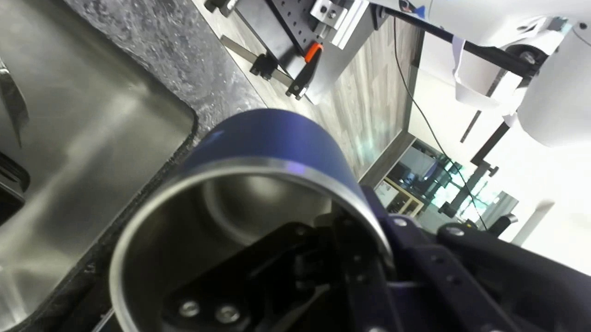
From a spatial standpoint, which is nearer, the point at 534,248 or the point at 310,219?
the point at 310,219

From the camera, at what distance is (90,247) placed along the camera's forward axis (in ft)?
1.574

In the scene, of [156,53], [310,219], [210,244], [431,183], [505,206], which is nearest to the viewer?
[210,244]

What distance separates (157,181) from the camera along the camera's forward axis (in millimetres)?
482

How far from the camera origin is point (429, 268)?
94 millimetres

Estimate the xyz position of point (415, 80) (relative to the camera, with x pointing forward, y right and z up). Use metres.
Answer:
(4.163, 1.475, 1.067)

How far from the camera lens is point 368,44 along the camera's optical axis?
2940 millimetres

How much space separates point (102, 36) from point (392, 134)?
213.68 inches

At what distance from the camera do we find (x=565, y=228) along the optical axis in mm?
4124

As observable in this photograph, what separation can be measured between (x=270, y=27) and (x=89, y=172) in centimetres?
34.7

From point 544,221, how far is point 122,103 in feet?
16.951

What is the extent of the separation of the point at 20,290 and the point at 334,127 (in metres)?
3.185

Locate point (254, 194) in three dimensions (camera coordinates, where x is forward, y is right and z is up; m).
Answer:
(0.209, -0.025, -0.017)

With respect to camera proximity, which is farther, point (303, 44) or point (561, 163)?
point (561, 163)

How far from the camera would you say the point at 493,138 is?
95.0cm

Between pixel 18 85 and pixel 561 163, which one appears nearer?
pixel 18 85

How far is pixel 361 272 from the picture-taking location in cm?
9.1

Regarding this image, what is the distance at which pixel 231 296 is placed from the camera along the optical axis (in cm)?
8.8

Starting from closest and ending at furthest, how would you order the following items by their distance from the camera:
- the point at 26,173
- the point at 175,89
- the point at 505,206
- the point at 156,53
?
1. the point at 156,53
2. the point at 175,89
3. the point at 26,173
4. the point at 505,206

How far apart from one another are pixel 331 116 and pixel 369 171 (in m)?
2.723

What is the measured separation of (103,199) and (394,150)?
5508 millimetres

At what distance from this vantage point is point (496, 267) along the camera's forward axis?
4.18 inches

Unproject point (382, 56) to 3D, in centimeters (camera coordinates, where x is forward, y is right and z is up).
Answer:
(330.2, 85.0, 109.0)
